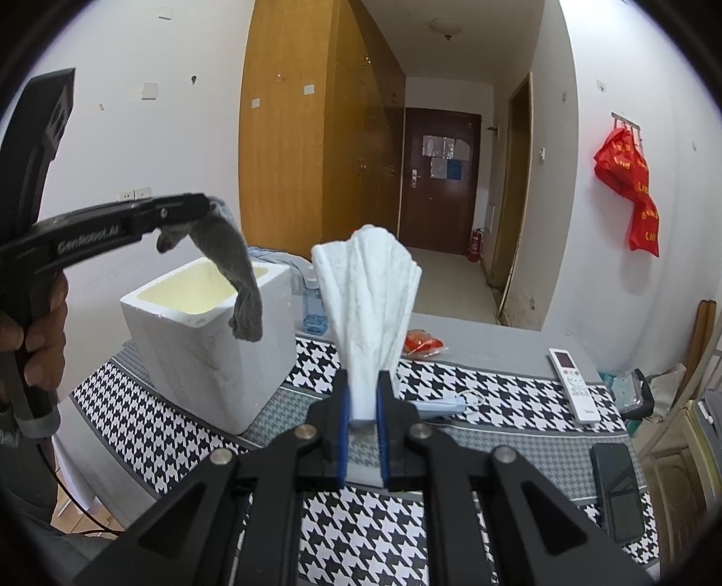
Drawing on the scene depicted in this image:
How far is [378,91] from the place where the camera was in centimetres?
192.0

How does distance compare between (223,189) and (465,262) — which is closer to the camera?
(223,189)

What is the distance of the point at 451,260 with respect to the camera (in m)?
3.475

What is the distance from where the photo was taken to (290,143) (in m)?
1.312

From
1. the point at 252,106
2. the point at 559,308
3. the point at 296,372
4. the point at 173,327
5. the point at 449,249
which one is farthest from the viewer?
the point at 449,249

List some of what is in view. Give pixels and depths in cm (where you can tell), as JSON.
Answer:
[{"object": "foam box", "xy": [199, 356], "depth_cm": 23.4}, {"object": "white folded cloth", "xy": [368, 293], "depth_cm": 13.9}, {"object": "counter", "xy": [488, 383], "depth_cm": 39.2}, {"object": "phone", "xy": [616, 492]}, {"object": "remote", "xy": [573, 383], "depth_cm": 34.4}]

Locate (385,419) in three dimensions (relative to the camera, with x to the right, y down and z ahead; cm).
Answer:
(0.8, 3.7, 8.5)

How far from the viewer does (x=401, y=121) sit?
3.024 meters

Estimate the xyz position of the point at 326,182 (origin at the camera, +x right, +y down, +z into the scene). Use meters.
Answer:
(-0.194, -0.694, 1.433)

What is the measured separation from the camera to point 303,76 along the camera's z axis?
3.629ft

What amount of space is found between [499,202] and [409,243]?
158.3cm

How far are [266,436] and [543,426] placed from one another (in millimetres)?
372

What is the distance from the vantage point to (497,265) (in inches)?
103.58

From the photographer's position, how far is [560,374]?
37.7 cm

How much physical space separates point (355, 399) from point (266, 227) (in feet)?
5.510

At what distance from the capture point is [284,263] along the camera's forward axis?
150.4cm

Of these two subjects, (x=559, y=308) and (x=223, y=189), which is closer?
(x=559, y=308)

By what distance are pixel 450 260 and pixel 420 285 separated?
40.79 inches
